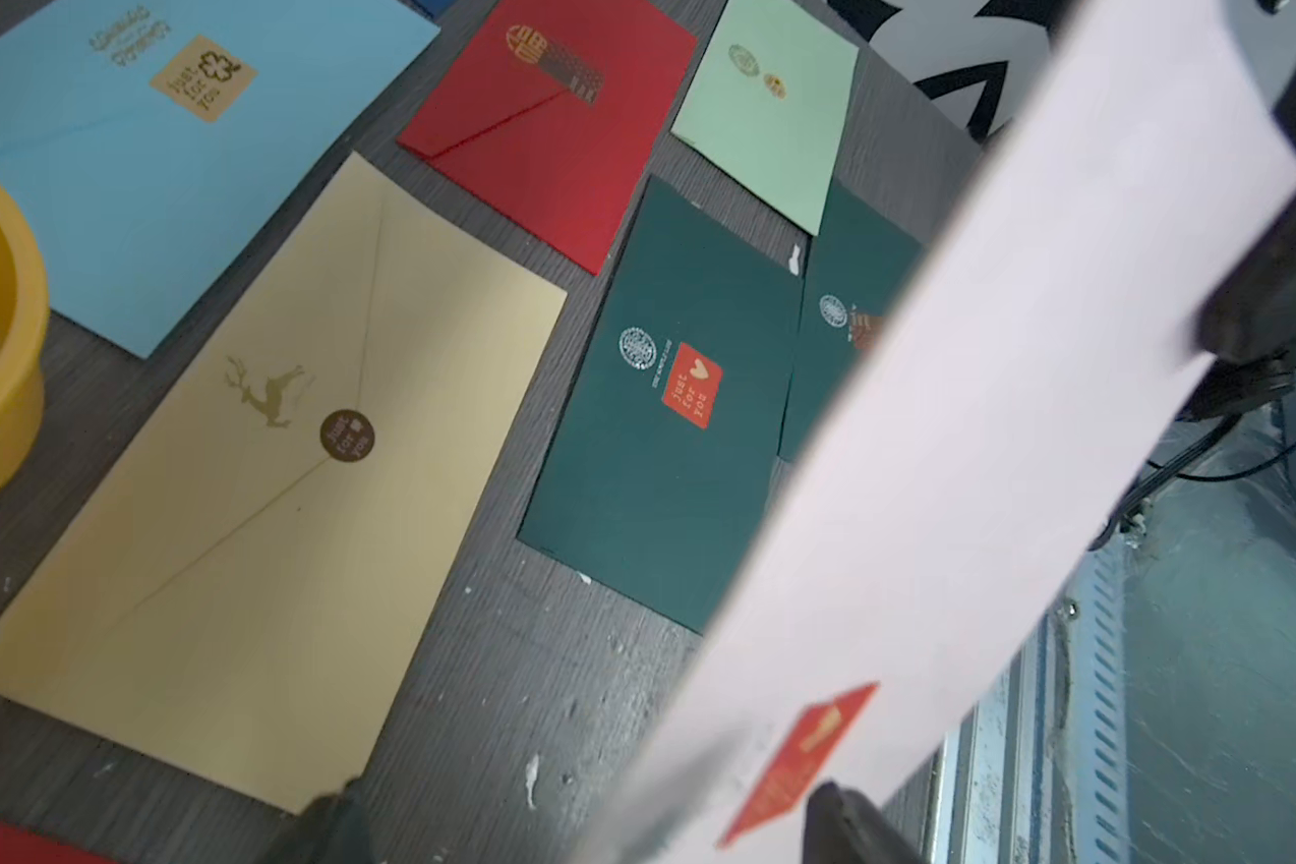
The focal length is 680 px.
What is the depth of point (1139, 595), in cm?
43.3
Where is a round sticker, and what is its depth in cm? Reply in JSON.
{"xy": [343, 430], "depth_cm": 25.1}
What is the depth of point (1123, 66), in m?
0.060
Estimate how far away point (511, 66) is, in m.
0.361
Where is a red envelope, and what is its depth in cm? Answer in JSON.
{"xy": [539, 121], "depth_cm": 35.6}
